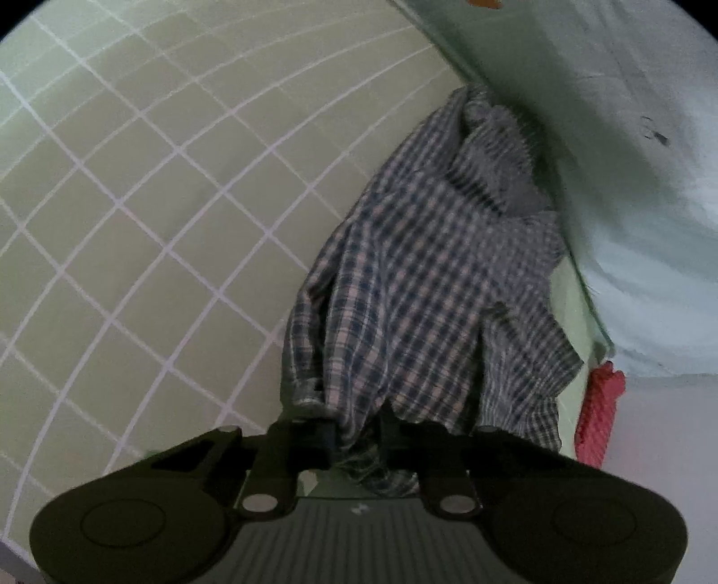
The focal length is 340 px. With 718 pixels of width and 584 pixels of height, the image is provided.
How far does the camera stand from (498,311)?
0.280m

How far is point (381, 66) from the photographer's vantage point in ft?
0.888

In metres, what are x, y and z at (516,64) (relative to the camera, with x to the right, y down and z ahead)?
(0.201, -0.340, 0.303)

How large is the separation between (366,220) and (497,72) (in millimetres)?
347

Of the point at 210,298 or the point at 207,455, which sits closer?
the point at 207,455

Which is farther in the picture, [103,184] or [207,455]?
[103,184]

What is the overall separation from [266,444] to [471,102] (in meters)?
0.386

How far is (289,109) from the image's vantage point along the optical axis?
0.205 meters

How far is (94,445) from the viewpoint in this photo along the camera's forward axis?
0.396 ft

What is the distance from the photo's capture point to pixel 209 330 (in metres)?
0.168

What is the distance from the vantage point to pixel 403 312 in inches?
9.12

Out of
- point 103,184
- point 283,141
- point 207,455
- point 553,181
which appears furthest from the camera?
point 553,181

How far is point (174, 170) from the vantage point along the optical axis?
0.512ft

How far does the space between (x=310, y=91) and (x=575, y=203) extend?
1.438 feet

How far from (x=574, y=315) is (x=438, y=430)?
0.569 metres

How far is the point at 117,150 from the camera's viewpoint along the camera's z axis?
132 mm

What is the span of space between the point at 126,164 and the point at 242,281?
10.2 cm

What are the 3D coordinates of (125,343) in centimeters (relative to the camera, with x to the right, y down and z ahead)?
(-12.0, 1.0, 13.8)

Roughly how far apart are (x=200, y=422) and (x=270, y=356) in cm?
5.7

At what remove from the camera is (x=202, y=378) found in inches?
6.42

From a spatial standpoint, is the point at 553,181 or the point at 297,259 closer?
the point at 297,259

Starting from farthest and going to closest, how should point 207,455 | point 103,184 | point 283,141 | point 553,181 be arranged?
point 553,181 → point 283,141 → point 103,184 → point 207,455

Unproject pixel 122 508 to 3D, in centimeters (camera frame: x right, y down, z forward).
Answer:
(-4.9, 3.8, 4.7)
